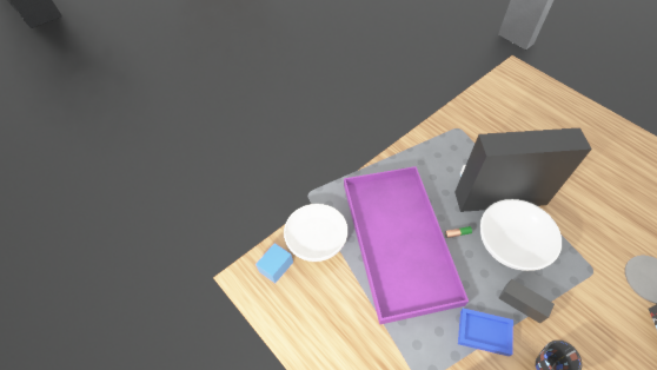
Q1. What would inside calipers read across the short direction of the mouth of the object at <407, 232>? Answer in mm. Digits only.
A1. 146

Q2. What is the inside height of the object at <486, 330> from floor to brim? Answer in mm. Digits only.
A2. 8

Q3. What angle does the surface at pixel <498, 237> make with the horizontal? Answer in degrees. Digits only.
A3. 3

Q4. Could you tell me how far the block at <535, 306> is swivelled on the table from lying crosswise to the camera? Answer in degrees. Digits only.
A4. 37

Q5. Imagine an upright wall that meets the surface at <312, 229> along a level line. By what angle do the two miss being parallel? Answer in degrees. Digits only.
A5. 90

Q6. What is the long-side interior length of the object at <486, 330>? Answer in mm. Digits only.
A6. 70

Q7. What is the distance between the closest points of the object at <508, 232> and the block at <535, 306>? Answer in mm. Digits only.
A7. 21

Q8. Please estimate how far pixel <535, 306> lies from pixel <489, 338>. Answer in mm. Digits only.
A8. 92

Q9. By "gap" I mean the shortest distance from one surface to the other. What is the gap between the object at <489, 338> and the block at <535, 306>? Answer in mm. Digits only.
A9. 28

